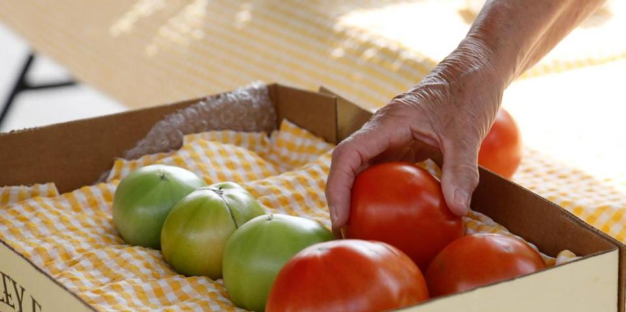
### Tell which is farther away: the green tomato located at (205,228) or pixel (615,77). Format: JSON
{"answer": "pixel (615,77)"}

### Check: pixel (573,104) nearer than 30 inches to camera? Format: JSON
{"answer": false}

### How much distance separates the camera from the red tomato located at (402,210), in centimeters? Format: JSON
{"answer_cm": 93.5}

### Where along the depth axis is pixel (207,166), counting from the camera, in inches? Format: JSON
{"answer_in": 46.4}

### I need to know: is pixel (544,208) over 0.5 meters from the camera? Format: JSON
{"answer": true}

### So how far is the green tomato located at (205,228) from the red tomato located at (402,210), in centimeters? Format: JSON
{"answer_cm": 15.1}

